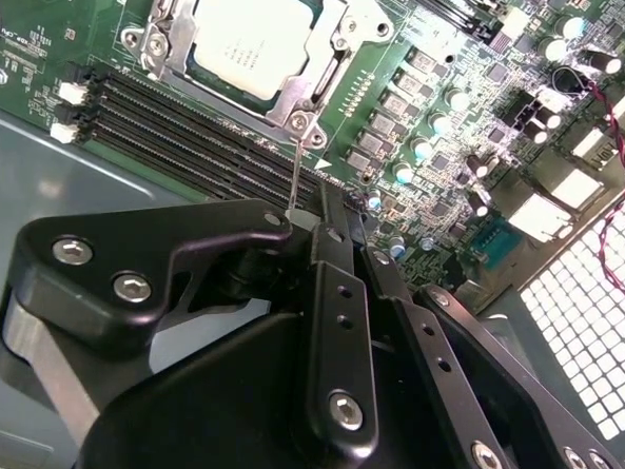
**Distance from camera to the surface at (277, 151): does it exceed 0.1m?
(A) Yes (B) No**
(A) Yes

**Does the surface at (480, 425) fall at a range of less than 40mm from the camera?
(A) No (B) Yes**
(A) No

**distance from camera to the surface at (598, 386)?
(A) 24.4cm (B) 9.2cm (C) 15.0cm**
(C) 15.0cm

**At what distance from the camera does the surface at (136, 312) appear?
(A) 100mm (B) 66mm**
(B) 66mm

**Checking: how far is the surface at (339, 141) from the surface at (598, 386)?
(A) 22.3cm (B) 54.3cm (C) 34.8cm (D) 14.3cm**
(D) 14.3cm

